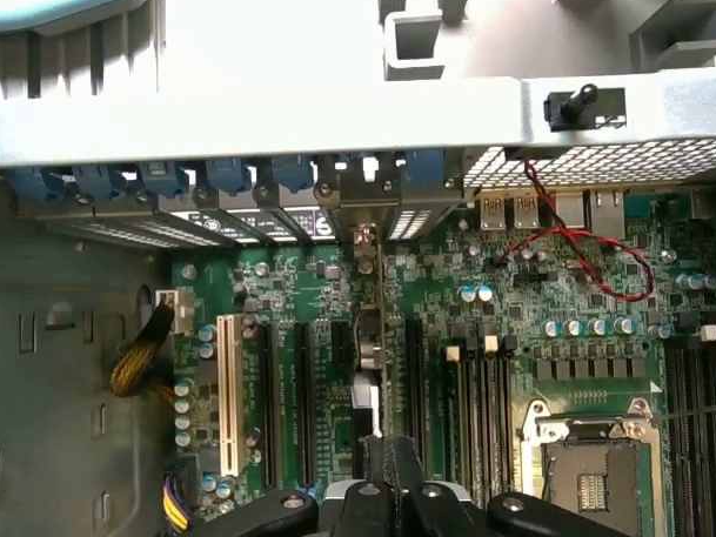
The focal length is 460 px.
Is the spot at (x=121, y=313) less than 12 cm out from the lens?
no
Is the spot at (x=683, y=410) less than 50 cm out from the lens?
yes
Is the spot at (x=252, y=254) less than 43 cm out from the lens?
yes
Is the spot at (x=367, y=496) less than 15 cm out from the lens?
yes
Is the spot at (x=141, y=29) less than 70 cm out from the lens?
yes
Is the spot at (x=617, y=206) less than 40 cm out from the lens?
yes
